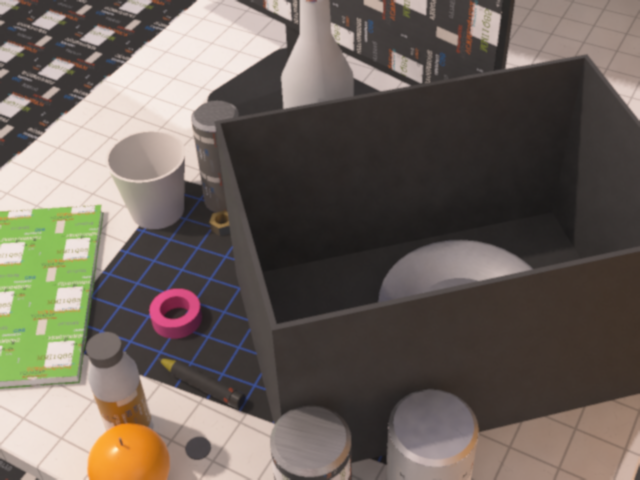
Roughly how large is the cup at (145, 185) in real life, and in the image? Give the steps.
True span ≈ 11.3 cm
Opposite edges: (145, 130), (145, 227)
Span in the image = 227 - 130 = 97 px
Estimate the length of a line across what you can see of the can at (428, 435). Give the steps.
True span ≈ 7.2 cm
Opposite edges: (388, 435), (477, 435)
Span in the image = 477 - 388 = 89 px
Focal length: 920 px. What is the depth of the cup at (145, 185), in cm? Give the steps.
Distance = focal length · true span / span in the image = 920 · 11.3 / 97 = 107.2 cm
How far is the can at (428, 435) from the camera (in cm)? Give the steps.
Distance = focal length · true span / span in the image = 920 · 7.2 / 89 = 74.4 cm
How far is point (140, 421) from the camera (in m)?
0.862
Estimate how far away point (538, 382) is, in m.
0.843
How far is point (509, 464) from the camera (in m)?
0.857
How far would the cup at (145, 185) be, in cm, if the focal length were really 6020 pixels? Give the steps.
Distance = focal length · true span / span in the image = 6020 · 11.3 / 97 = 701.3 cm
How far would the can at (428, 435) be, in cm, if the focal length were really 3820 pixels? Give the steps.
Distance = focal length · true span / span in the image = 3820 · 7.2 / 89 = 309.0 cm
